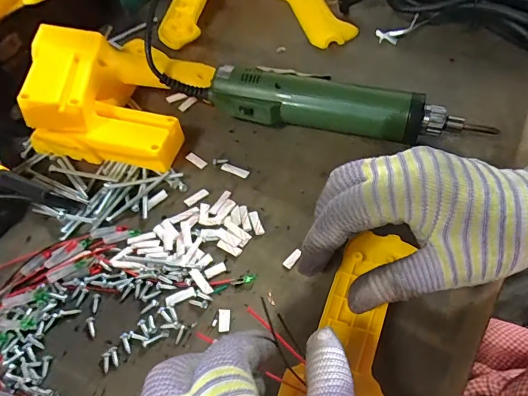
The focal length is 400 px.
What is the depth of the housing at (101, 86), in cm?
35.1
